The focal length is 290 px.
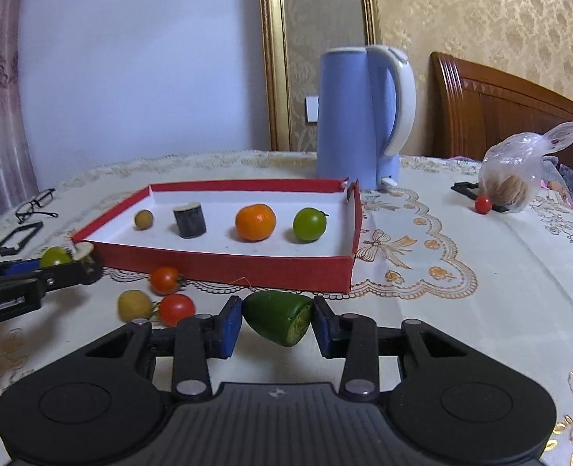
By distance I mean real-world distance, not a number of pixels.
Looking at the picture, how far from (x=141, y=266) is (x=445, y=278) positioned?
28.8 cm

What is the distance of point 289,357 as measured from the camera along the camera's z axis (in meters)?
0.172

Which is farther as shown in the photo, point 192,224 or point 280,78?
point 280,78

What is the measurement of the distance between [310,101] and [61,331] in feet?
3.059

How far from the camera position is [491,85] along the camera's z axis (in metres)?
0.823

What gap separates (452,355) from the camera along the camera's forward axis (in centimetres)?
6.8

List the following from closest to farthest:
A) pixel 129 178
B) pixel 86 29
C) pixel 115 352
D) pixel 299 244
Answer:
pixel 115 352
pixel 299 244
pixel 129 178
pixel 86 29

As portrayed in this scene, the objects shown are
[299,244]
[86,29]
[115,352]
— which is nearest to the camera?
[115,352]

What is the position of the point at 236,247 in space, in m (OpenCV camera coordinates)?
(-0.052, 0.016, 0.300)

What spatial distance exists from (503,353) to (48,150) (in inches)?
62.84

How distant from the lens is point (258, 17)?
82.4 centimetres

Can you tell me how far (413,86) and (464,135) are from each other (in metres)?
0.743

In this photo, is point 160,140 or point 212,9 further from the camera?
point 160,140

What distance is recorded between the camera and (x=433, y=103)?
93.3 centimetres

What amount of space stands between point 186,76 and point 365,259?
3.261 ft

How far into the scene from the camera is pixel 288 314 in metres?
0.118

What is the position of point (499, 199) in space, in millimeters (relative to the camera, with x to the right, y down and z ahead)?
(321, -51, 343)

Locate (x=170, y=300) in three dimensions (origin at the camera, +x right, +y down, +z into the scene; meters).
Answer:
(-0.084, 0.050, 0.194)

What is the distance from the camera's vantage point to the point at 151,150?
102.8 cm

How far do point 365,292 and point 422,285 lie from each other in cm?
5.3

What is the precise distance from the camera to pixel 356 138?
1.349 ft

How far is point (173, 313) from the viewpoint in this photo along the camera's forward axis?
19.0 cm
